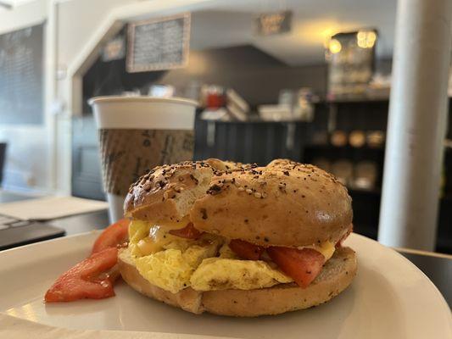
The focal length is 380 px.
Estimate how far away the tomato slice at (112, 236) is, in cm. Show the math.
Endpoints: (91, 252), (128, 225)
Physical size ~ 3.3 cm
Size in pixels = sqrt((128 - 91)**2 + (252 - 225)**2) = 46 px
Distance = focal length * physical size / size in pixels = 380 * 3.3 / 46 = 27.3 cm
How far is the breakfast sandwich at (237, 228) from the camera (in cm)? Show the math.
Endpoints: (119, 252), (355, 253)
Physical size ~ 12.8 cm
Size in pixels = sqrt((355 - 119)**2 + (253 - 252)**2) = 236 px
Distance = focal length * physical size / size in pixels = 380 * 12.8 / 236 = 20.6 cm
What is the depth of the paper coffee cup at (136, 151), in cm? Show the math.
Endpoints: (112, 95), (112, 223)
Physical size ~ 10.2 cm
Size in pixels = 223 - 95 = 128 px
Distance = focal length * physical size / size in pixels = 380 * 10.2 / 128 = 30.3 cm
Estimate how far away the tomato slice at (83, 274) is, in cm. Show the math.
Endpoints: (44, 296), (114, 290)
Physical size ~ 4.0 cm
Size in pixels = sqrt((114 - 44)**2 + (296 - 290)**2) = 70 px
Distance = focal length * physical size / size in pixels = 380 * 4.0 / 70 = 21.7 cm
